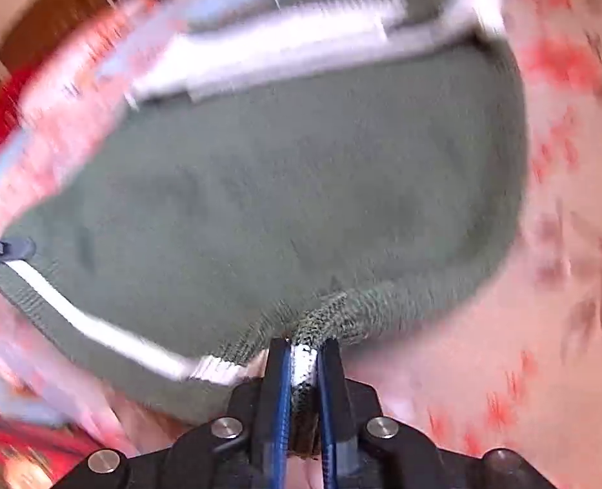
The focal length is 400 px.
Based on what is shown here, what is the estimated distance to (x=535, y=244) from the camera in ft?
0.480

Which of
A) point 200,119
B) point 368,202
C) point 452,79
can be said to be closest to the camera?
point 368,202

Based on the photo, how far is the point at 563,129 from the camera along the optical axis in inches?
6.68

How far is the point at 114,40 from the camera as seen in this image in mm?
1248

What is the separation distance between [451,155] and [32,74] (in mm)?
2980

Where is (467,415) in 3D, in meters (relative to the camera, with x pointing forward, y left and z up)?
(0.121, -0.058, -0.060)

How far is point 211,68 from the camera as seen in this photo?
0.340 metres

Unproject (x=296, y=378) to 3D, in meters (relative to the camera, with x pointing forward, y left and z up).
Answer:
(0.107, 0.001, -0.038)

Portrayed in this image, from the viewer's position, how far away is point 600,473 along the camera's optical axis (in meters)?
0.087

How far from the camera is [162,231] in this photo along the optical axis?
9.27 inches

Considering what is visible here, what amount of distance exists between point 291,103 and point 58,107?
0.683 m

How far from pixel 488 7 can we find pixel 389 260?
224 mm

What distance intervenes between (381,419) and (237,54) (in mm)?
337

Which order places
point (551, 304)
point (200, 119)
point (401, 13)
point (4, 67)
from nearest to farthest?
point (551, 304)
point (401, 13)
point (200, 119)
point (4, 67)

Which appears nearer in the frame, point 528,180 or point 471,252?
point 471,252

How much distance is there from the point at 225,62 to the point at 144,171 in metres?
0.128

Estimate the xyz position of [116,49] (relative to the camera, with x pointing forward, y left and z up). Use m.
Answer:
(1.104, 0.613, 0.648)

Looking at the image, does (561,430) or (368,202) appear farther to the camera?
(368,202)

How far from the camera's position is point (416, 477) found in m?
0.063

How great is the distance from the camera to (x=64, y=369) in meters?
0.211

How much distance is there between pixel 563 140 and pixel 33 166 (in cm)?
67.5

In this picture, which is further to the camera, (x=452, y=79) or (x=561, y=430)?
(x=452, y=79)

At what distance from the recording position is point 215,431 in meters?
0.074
